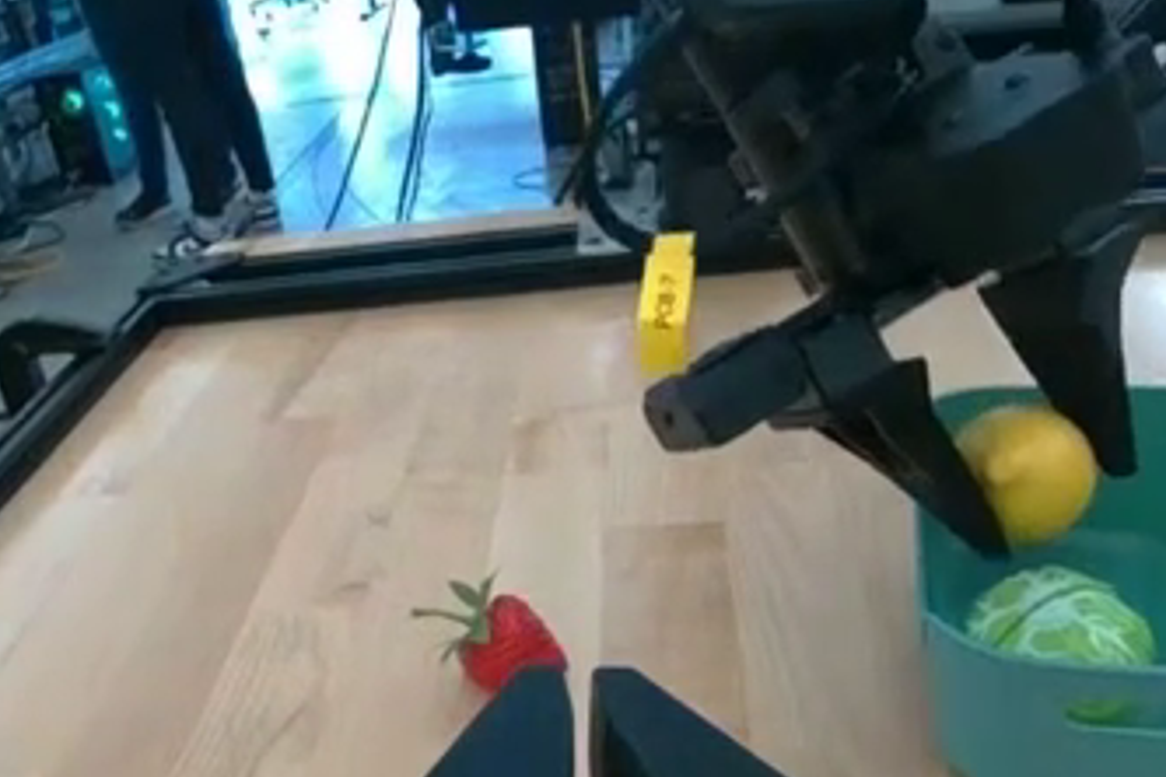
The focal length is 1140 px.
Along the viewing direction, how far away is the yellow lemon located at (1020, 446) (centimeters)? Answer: About 33.2 cm from the camera.
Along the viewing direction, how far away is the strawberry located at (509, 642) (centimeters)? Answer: About 37.2 cm from the camera.
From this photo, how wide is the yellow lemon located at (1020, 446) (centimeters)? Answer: That'd be about 3.1 cm.
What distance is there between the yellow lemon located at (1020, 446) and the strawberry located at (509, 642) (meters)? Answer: I'd say 0.166 m.
